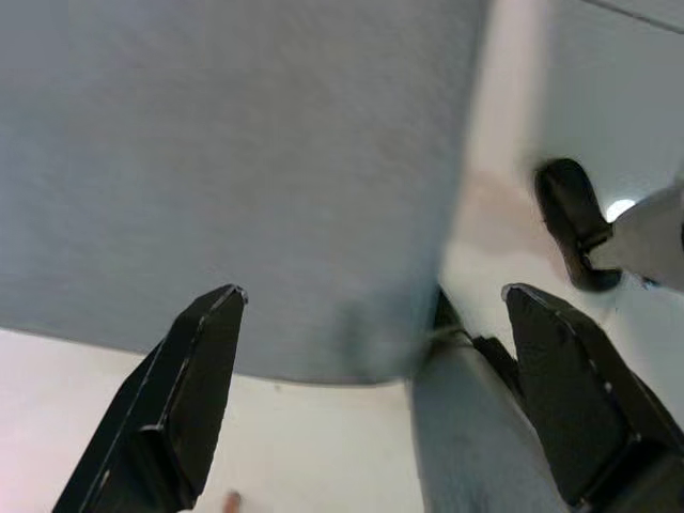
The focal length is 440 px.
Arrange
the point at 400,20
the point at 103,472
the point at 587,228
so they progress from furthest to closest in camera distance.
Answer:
the point at 587,228
the point at 400,20
the point at 103,472

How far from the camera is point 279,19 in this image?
23.0 cm

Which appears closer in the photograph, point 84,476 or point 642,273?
point 84,476

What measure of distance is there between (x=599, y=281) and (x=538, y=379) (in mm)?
611

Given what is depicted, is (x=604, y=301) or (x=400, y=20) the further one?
(x=604, y=301)

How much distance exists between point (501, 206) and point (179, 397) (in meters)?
0.63

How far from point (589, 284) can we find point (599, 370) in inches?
24.75

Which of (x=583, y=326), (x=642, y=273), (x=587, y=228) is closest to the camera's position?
(x=583, y=326)

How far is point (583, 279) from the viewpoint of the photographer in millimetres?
621

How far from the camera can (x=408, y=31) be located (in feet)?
0.78

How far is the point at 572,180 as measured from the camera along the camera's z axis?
586mm

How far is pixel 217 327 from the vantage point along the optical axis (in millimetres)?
92

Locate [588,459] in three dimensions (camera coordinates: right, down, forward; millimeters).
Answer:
(43, 36, 77)

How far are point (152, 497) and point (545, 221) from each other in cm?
65.1

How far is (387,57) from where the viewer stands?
23.6 cm

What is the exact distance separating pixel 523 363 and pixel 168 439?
7.9 cm

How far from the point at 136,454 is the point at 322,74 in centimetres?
21.0

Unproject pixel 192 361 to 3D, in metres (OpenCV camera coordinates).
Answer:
(-0.027, 0.019, 0.078)

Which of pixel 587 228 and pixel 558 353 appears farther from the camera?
pixel 587 228

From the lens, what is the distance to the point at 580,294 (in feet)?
2.13

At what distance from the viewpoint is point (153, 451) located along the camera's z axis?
6.8 cm

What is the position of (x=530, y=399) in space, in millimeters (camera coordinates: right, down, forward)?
(42, 33, 99)

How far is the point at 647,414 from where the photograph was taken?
68mm
